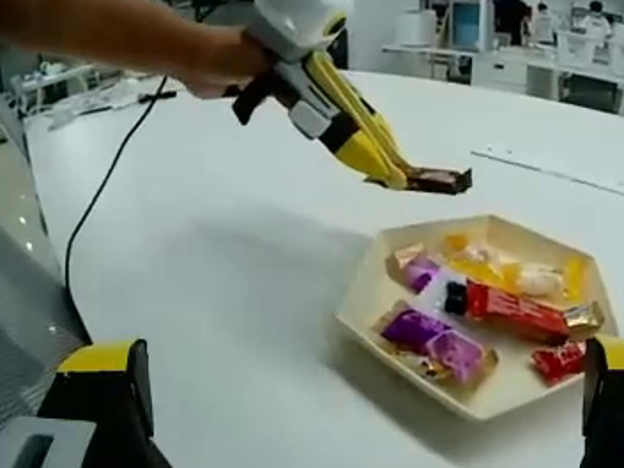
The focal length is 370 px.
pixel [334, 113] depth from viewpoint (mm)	301
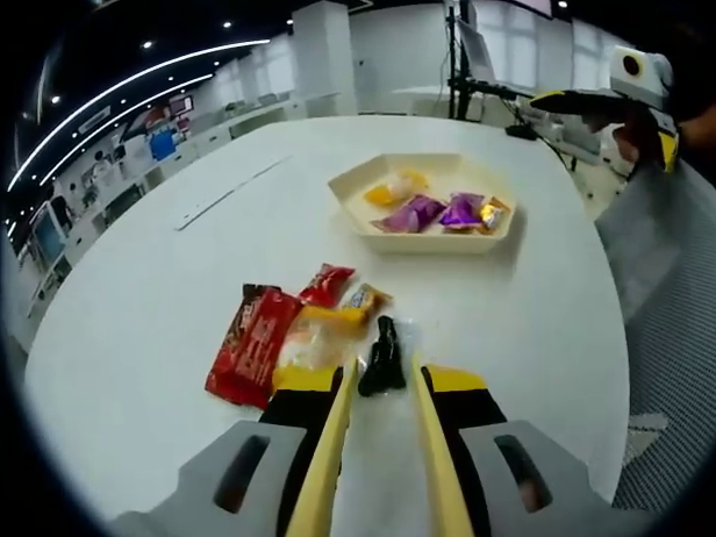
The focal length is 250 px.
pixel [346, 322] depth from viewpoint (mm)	156
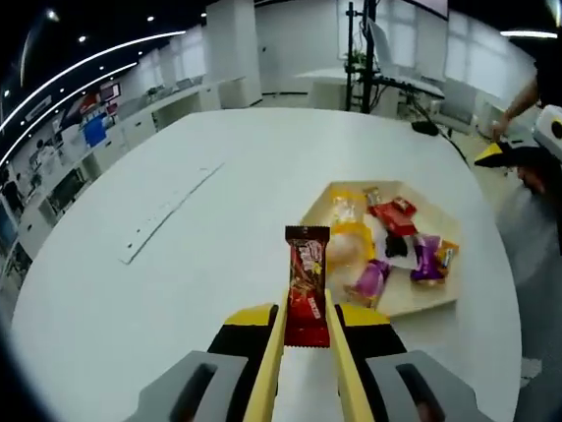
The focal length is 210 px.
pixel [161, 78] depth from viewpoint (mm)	4059
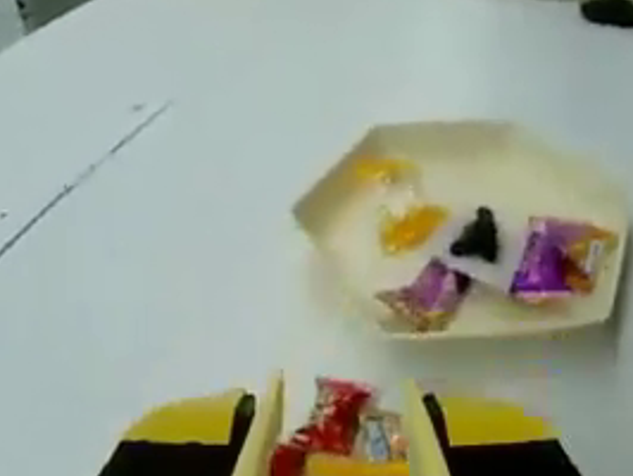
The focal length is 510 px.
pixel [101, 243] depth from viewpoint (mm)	364
